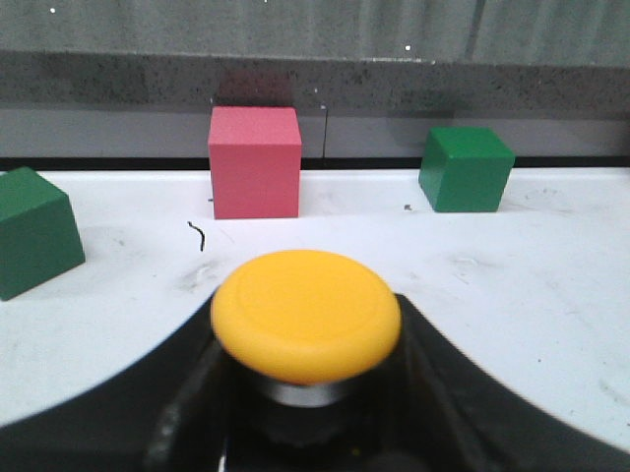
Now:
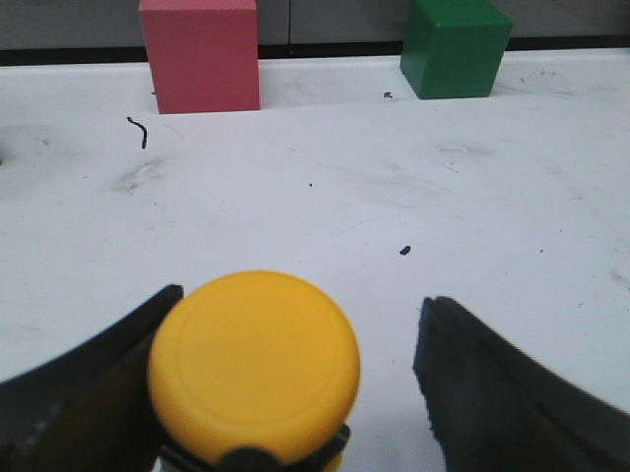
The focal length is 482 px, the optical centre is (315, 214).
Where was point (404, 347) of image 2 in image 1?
hidden
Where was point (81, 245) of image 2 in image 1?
[152, 337]
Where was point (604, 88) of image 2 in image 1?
[601, 207]
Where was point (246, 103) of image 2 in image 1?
[287, 212]
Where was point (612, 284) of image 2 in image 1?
[600, 395]
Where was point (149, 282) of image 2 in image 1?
hidden
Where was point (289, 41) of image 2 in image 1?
[324, 155]
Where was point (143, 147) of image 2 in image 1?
[201, 250]
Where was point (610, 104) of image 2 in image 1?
[606, 223]
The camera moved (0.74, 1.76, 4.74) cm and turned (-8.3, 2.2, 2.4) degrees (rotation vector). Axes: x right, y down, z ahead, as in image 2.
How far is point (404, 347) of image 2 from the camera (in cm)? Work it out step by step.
Same point in image 1: hidden, so can't triangulate
Depth ≈ 17.6 cm
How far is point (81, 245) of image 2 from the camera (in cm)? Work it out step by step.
Same point in image 1: (152, 337)
Lens distortion: small
Without the rotation = (152, 337) rotated by (8.3, -2.2, -2.4) degrees = (140, 273)
Disparity in x = 140 − 81 = 59 px
Pixels from centre = 140 − 315 = -175 px
Depth = (focal length × move right − pixels from centre × move ahead) / disparity = (482 × 0.74 − (-175) × 4.74) / 59 = (356.68 − (-829.5)) / 59 = 1186.18 / 59 = 20.1 cm
